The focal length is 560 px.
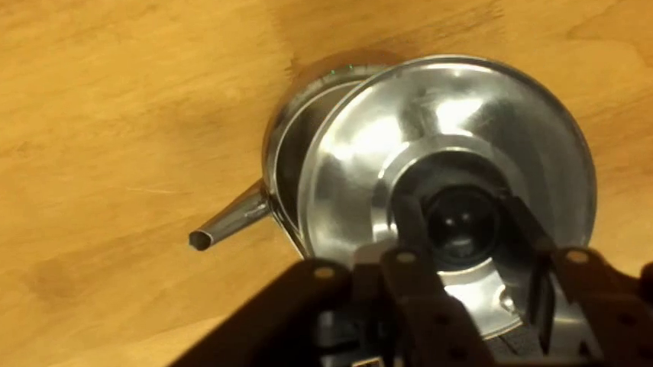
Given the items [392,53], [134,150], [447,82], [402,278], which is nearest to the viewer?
[402,278]

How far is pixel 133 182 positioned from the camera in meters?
0.366

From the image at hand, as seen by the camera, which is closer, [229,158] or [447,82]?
[447,82]

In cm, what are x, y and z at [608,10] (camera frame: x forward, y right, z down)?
(32.4, 16.9, -10.4)

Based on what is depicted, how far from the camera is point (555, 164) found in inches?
6.77

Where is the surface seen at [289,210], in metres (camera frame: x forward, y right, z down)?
(0.282, -0.018, 0.014)

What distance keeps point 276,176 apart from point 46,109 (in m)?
0.167

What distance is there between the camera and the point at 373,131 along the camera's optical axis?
175 mm

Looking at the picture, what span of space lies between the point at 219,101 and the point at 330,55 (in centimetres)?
7.4

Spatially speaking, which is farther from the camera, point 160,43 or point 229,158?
point 229,158

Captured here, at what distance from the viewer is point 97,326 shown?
404mm

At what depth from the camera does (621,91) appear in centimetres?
34.1

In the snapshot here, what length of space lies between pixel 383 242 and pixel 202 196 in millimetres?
217

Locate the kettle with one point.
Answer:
(291, 133)

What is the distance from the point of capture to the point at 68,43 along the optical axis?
13.27 inches

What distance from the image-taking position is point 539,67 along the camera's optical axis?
0.337 metres

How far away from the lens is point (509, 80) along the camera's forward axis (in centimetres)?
17.0

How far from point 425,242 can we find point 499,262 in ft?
0.144
